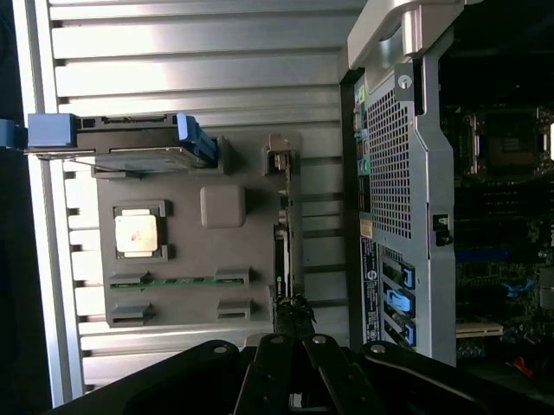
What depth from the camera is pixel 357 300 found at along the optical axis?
36.8 cm

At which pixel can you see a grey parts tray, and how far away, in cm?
(191, 250), 36.7 cm

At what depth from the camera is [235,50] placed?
36.4 centimetres

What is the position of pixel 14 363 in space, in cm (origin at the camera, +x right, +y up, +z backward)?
(-84.9, -49.4, -109.3)

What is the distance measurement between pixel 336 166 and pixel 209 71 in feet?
0.559

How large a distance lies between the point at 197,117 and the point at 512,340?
41.7cm

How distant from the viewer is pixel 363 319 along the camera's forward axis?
36.7cm

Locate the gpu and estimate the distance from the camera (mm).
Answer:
[282,246], 296 mm

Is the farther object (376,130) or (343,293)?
(343,293)

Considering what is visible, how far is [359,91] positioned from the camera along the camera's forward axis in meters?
0.336

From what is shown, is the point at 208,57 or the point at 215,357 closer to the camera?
the point at 215,357

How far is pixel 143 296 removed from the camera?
0.368 metres

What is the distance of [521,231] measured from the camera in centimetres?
36.6

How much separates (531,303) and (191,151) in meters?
0.392

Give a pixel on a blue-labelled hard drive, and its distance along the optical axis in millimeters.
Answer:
[131, 149], 214 millimeters

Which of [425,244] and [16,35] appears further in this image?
[16,35]

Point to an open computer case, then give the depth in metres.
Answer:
(394, 173), 0.263 metres

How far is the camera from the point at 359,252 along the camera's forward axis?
14.35 inches

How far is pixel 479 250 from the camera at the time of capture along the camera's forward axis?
362mm

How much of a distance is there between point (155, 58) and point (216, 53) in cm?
6.6

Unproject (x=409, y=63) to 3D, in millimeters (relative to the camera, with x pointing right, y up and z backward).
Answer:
(86, 96, -219)
